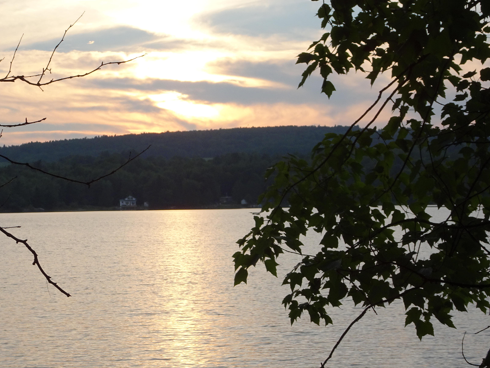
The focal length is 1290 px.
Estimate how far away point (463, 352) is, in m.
3.180
